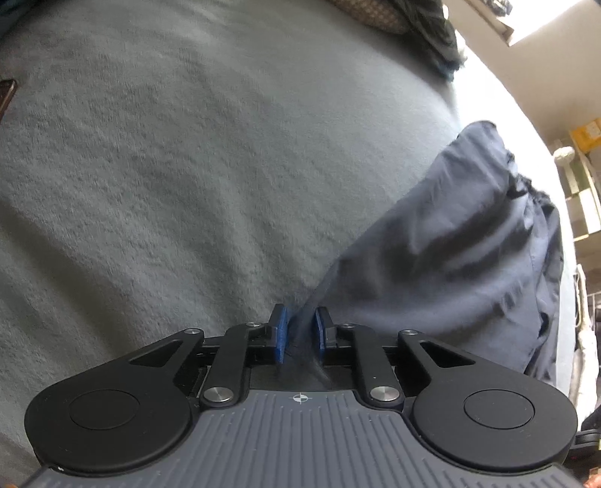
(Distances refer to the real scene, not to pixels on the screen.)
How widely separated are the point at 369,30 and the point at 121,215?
37.8 centimetres

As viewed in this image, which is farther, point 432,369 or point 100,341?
point 100,341

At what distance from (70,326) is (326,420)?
12.8 centimetres

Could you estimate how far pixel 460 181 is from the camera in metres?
0.241

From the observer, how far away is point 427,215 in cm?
20.8

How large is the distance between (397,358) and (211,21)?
0.278 m

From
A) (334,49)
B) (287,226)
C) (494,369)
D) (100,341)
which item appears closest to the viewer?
(494,369)

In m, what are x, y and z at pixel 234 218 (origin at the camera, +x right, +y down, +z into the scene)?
(-0.040, -0.019, 0.160)

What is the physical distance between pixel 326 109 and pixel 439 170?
0.121 metres

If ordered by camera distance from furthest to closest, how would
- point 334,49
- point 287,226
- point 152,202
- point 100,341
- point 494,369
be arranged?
point 334,49
point 287,226
point 152,202
point 100,341
point 494,369

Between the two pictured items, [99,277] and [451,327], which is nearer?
[99,277]

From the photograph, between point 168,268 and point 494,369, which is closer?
point 494,369

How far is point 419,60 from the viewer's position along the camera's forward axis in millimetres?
333

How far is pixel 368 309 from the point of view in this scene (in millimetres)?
170

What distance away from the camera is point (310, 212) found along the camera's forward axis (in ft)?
0.600

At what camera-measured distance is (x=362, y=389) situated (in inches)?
2.52

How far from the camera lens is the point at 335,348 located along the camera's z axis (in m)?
0.095

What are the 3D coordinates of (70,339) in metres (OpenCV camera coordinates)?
(-0.114, 0.043, 0.098)

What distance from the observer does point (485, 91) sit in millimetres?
485

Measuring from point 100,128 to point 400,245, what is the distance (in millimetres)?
211

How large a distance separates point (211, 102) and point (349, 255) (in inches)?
5.39

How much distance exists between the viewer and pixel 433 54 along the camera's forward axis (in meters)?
0.312

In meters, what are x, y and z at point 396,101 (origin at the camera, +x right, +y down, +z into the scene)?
(0.097, -0.156, 0.256)
